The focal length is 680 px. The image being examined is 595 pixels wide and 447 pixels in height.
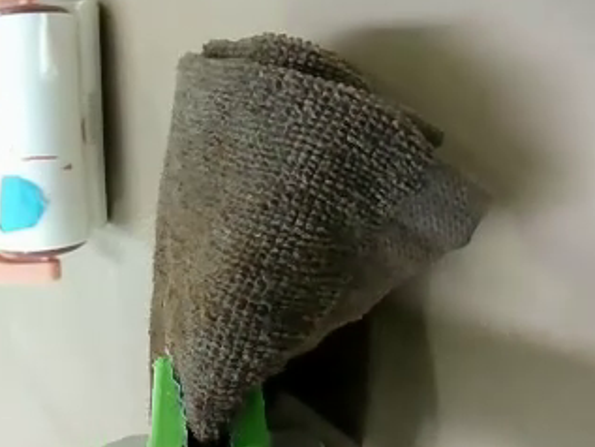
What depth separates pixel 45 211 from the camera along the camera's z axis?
0.273 meters

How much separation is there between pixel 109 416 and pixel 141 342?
2.84 inches

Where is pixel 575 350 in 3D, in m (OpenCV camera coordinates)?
(0.068, 0.031, 0.156)

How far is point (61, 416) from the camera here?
0.415m

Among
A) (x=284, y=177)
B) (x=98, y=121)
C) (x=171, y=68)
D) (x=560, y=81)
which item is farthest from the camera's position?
(x=98, y=121)

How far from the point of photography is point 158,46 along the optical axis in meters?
0.262

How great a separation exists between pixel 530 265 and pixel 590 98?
0.140 ft

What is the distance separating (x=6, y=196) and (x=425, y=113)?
0.595 feet

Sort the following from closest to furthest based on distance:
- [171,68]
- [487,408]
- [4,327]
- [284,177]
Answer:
[284,177] → [487,408] → [171,68] → [4,327]

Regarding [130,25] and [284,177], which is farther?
[130,25]

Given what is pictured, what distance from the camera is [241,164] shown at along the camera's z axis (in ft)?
0.379

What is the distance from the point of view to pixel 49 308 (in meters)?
0.394

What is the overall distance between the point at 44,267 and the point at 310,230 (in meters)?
0.211

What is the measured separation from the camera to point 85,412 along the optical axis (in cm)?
38.1

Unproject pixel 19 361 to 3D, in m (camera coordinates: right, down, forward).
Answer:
(-0.195, 0.101, 0.457)

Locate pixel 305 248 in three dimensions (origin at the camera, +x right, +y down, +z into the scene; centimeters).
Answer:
(0.1, 0.4, 11.4)

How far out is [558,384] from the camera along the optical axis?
0.160 m

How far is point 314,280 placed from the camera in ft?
0.380

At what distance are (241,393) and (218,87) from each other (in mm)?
55

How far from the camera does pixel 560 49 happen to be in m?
0.146

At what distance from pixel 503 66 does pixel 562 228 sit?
0.132 ft

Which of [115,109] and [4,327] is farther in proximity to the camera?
[4,327]

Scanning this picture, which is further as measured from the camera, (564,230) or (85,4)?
(85,4)
